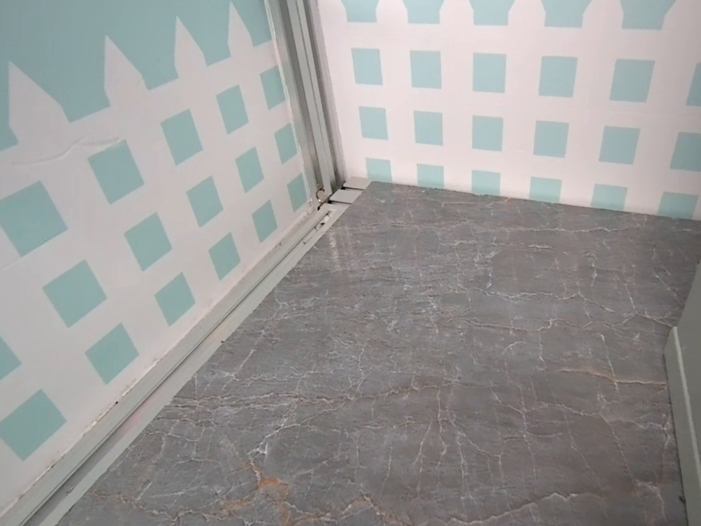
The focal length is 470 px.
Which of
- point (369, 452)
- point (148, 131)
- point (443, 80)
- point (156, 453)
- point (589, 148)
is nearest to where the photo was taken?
point (369, 452)

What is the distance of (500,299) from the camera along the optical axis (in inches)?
12.23

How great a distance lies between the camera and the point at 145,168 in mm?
373

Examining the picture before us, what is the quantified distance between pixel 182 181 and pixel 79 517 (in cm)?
23.2

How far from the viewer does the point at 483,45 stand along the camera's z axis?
1.341 ft

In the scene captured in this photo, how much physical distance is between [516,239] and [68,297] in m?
0.31

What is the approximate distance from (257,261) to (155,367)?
135 mm

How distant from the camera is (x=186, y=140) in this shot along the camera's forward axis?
399 mm

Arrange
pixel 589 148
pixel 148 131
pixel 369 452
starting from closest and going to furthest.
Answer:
pixel 369 452
pixel 148 131
pixel 589 148

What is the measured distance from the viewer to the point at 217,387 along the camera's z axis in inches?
11.59

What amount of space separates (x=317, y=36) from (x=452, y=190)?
0.18m

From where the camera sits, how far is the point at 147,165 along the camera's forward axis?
374 millimetres

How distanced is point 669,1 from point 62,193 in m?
0.43

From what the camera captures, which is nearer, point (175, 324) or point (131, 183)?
point (131, 183)

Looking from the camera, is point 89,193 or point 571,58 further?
point 571,58

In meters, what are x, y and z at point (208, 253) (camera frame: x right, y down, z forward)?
(-0.113, -0.005, 0.429)

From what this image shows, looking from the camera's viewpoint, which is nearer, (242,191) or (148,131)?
(148,131)

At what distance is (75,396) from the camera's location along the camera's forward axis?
343mm

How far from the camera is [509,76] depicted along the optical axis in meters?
0.41

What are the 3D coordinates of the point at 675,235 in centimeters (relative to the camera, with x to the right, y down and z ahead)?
(25.9, -2.2, 33.4)

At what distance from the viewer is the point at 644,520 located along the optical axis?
178mm

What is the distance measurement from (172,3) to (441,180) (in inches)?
10.25

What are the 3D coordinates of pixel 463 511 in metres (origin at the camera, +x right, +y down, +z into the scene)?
(0.052, 0.106, 0.200)
